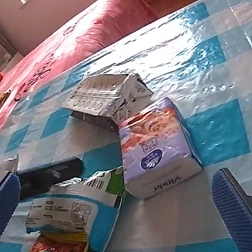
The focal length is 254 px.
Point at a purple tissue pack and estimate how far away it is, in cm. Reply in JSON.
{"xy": [156, 147], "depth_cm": 17.7}
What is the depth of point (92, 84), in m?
0.30
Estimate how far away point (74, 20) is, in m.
1.76
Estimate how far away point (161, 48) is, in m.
0.33
